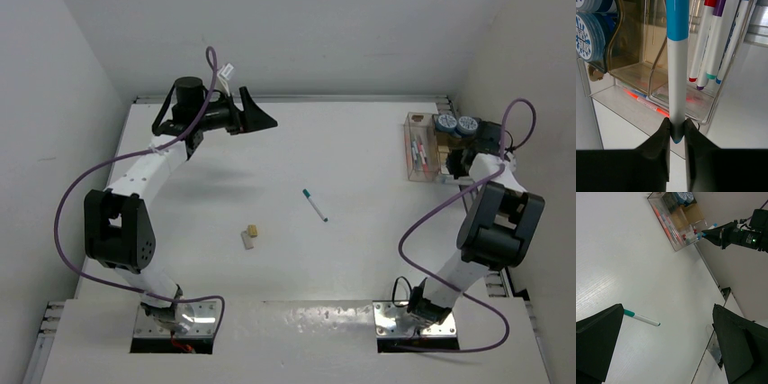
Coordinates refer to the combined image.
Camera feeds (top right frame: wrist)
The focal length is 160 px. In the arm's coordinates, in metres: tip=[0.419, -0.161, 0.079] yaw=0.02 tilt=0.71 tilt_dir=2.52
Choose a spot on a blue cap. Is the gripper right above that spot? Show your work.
Blue cap: pixel (677, 24)
Where the gripper would land: (715, 90)
Offset right in the picture ≈ 0.020 m (measured in the arm's xy plane; from this camera angle, the point appears left of the landing spot)
Offset up in the picture ≈ 0.084 m
Picture right, in the arm's axes = (cos(yaw), sin(yaw)) = (cos(0.02), sin(0.02)) = (1.000, 0.020)
Picture up, in the arm's axes = (-sin(yaw), cos(yaw)) = (-0.020, 1.000)
Move = offset right × picture right + offset up × picture up = 0.020 × (1.000, 0.020) + 0.084 × (-0.020, 1.000) = (0.018, 0.084) m
New position = tip + move = (0.419, -0.161) + (0.018, 0.084) = (0.437, -0.077) m
Length of the move = √(0.018² + 0.084²) = 0.086 m
Lined up (within 0.02 m)? 0.086 ≥ 0.02, so no
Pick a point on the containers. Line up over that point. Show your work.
Containers: pixel (630, 60)
Where the gripper would land: (715, 90)
Offset right in the picture ≈ -0.134 m
Offset up in the picture ≈ 0.030 m
Picture right, in the arm's axes = (cos(yaw), sin(yaw)) = (cos(0.02), sin(0.02)) = (1.000, 0.020)
Picture up, in the arm's axes = (-sin(yaw), cos(yaw)) = (-0.020, 1.000)
Move = offset right × picture right + offset up × picture up = -0.134 × (1.000, 0.020) + 0.030 × (-0.020, 1.000) = (-0.135, 0.027) m
New position = tip + move = (0.419, -0.161) + (-0.135, 0.027) = (0.284, -0.134) m
Length of the move = √((-0.135)² + 0.027²) = 0.138 m
Lined up before moving (within 0.02 m)? 0.138 ≥ 0.02, so no
